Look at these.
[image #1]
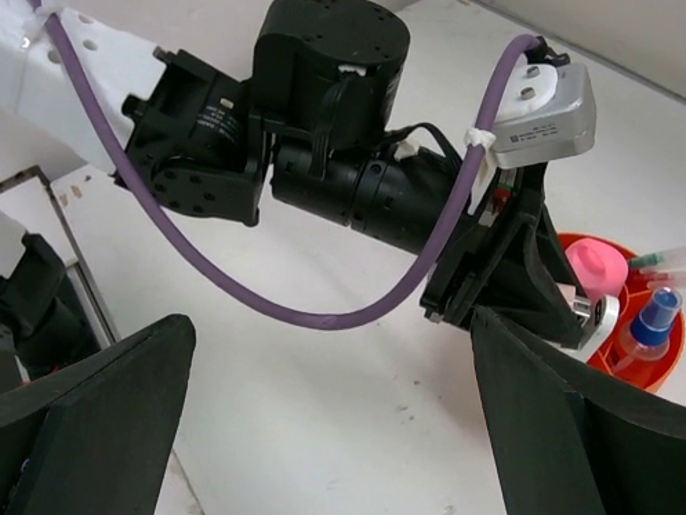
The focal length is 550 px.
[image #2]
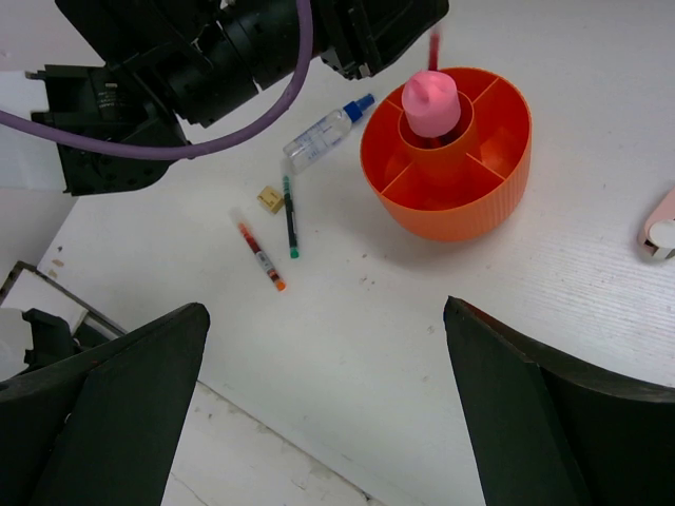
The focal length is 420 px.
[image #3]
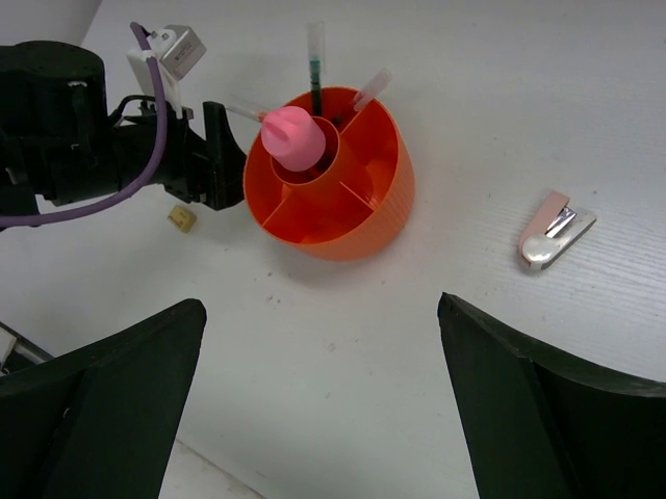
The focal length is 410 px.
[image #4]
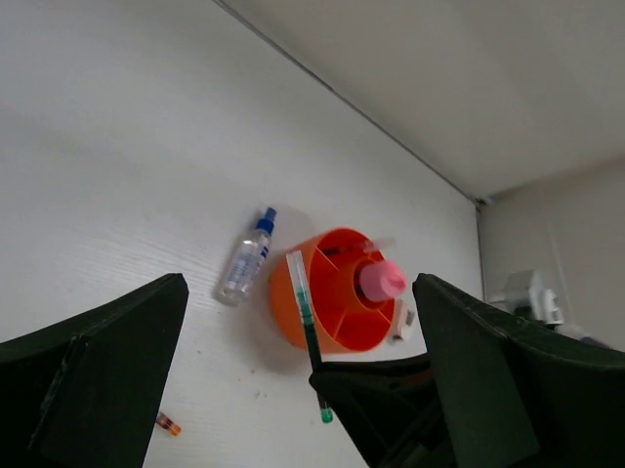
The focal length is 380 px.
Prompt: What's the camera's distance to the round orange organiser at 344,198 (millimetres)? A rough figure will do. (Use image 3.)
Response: 359

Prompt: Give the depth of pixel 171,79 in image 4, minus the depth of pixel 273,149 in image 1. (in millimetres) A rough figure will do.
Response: 173

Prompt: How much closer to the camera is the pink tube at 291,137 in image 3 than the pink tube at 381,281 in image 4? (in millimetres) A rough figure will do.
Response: 105

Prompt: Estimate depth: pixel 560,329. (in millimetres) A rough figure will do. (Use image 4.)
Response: 191

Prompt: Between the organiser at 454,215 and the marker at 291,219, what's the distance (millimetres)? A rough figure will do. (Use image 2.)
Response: 218

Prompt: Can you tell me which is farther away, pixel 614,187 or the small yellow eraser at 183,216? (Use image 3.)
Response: small yellow eraser at 183,216

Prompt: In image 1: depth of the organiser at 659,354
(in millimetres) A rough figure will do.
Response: 354

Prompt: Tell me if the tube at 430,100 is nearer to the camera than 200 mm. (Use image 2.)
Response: no

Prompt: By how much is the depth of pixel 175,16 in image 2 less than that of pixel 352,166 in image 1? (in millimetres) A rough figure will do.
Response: 63

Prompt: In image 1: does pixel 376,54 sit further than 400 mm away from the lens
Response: no

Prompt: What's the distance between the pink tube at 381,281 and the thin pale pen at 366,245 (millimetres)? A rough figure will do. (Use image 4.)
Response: 93

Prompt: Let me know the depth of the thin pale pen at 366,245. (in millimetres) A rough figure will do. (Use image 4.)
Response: 483

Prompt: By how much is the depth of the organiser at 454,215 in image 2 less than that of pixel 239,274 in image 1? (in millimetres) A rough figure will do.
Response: 242

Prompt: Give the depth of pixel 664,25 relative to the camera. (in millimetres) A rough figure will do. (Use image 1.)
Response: 653

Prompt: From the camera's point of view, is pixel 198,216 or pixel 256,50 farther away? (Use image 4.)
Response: pixel 256,50

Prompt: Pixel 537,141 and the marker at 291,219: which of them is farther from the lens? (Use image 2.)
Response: marker at 291,219

